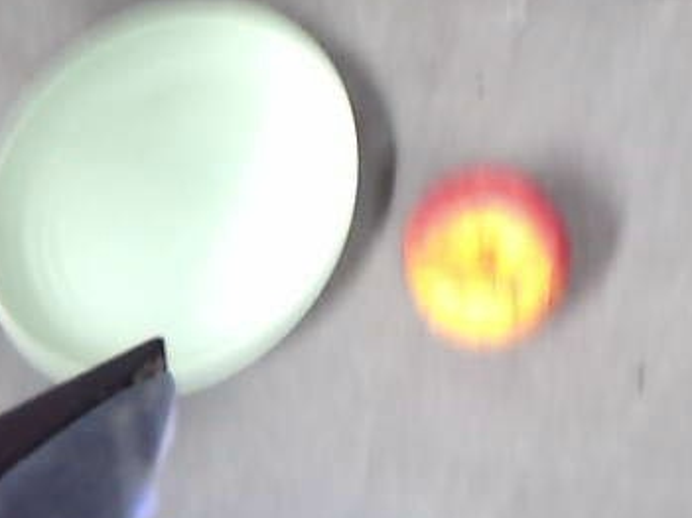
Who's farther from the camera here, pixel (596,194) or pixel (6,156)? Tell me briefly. Between pixel (6,156) and pixel (596,194), the one that lies farther from the camera is pixel (6,156).
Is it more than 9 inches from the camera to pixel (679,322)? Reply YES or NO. YES
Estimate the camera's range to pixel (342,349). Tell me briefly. The distance from the camera to pixel (342,349) is 17 inches.
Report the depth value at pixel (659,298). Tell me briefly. Along the camera's viewing axis, pixel (659,298) is 15 inches out.
